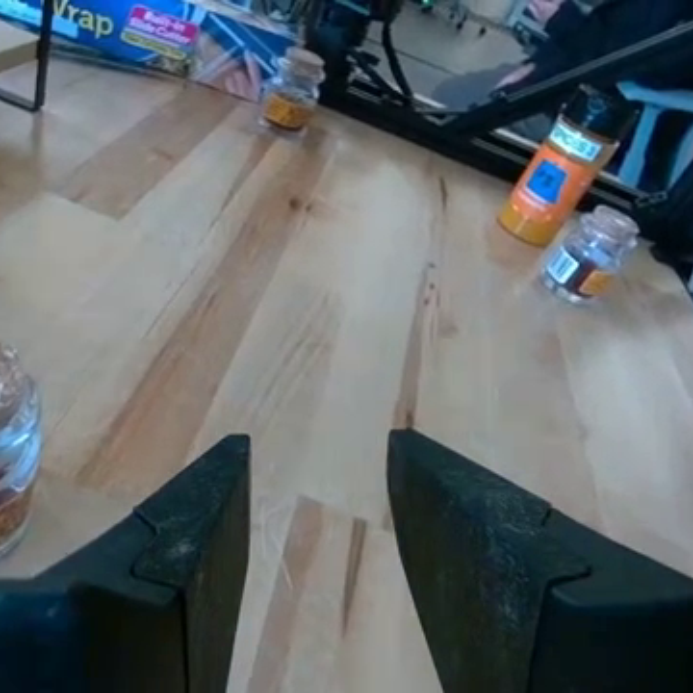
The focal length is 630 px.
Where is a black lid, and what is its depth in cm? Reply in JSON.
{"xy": [601, 112], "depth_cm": 43.6}
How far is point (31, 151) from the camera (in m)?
0.363
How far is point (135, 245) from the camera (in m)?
0.324
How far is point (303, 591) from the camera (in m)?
0.204
